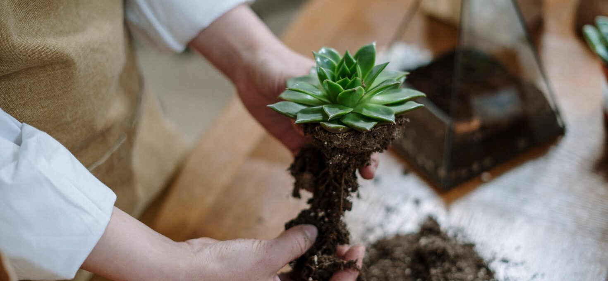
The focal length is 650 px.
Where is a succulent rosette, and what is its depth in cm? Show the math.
Pixel: (347, 93)
Edge pixels: (268, 106), (424, 94)
Span in pixels = sqrt((424 - 268)^2 + (106 - 94)^2) = 156 px
Actual span: about 12.0 cm
Distance = focal length * actual span / span in pixels = 650 * 12.0 / 156 = 50.0 cm
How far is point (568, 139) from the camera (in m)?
0.671
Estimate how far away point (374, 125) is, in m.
0.492
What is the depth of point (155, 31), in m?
0.616
